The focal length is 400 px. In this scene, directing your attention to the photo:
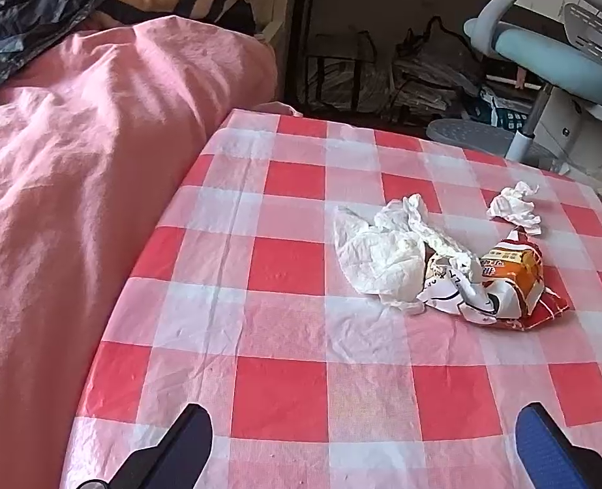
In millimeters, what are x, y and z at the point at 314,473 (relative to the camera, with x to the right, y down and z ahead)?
(4, 122, 191)

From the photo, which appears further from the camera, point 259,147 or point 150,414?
point 259,147

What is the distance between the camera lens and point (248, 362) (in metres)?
0.24

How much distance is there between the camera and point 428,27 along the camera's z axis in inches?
53.87

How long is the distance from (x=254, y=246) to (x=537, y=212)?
30.5cm

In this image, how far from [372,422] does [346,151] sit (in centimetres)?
29.0

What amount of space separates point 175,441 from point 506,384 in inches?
9.19

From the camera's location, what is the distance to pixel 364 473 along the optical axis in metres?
0.19

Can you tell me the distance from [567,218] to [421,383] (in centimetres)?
29.9

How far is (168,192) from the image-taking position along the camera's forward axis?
35.2cm

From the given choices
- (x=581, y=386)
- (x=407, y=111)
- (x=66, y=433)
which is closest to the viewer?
(x=66, y=433)

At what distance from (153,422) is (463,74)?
1566 mm

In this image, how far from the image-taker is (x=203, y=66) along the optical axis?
0.49 metres

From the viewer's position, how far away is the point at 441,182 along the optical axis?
404 mm

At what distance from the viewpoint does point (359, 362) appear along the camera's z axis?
24.6 cm

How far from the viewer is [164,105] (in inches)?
16.19

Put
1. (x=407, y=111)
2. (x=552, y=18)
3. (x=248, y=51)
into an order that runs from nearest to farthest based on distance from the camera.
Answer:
(x=248, y=51), (x=552, y=18), (x=407, y=111)

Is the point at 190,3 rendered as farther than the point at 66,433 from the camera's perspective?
Yes

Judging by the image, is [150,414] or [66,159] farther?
[66,159]

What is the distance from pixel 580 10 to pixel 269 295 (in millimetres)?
748

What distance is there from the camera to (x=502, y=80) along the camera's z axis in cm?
133.8

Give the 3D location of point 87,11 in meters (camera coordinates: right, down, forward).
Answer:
(-0.336, -0.362, 0.473)

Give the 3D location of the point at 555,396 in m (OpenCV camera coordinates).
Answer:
(0.180, 0.106, 0.229)
